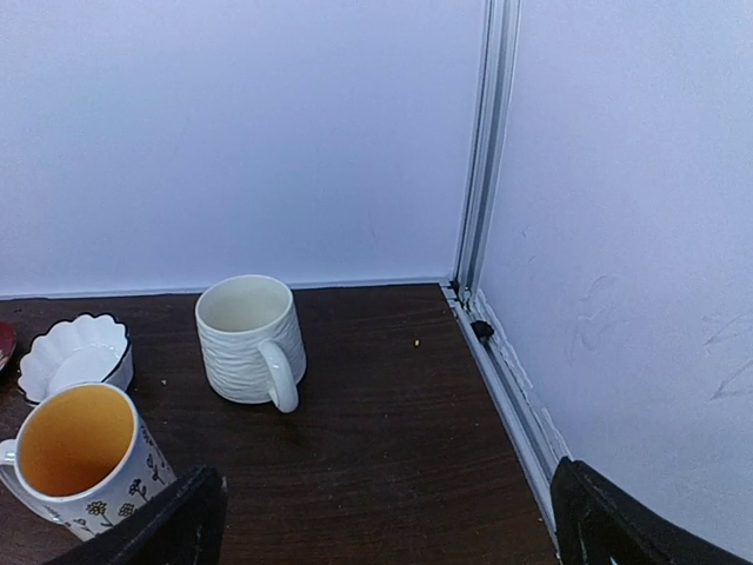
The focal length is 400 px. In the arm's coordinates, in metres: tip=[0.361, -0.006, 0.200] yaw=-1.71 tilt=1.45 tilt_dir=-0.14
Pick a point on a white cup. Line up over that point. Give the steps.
White cup: at (265, 373)
Where the gripper would land: below the image
Error right in the image: about -0.100 m
Error up in the image: about 0.192 m
Image right, in the arm's axes = (cos(yaw), sin(yaw)) = (cos(-1.71), sin(-1.71)) = (-0.139, -0.990)
Image up, in the arm's axes = (-sin(yaw), cos(yaw)) = (0.990, -0.139)
Move = error right * image right + error up * image up = -0.100 * (-0.139, -0.990) + 0.192 * (0.990, -0.139) = (0.204, 0.072) m
Goal = tip + move = (0.361, -0.006) + (0.204, 0.072) = (0.565, 0.066) m
Distance to move = sqrt(0.204^2 + 0.072^2) = 0.216 m
Lined up already (within 0.02 m)? 0.216 >= 0.02, so no
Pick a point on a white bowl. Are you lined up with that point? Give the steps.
White bowl: at (85, 350)
Where the gripper would land: below the image
Error right in the image: about -0.331 m
Error up in the image: about 0.216 m
Image right, in the arm's axes = (cos(yaw), sin(yaw)) = (cos(-1.71), sin(-1.71)) = (-0.139, -0.990)
Image up, in the arm's axes = (-sin(yaw), cos(yaw)) = (0.990, -0.139)
Move = error right * image right + error up * image up = -0.331 * (-0.139, -0.990) + 0.216 * (0.990, -0.139) = (0.260, 0.298) m
Goal = tip + move = (0.361, -0.006) + (0.260, 0.298) = (0.621, 0.292) m
Distance to move = sqrt(0.260^2 + 0.298^2) = 0.395 m
Lined up (within 0.02 m)? 0.395 >= 0.02, so no
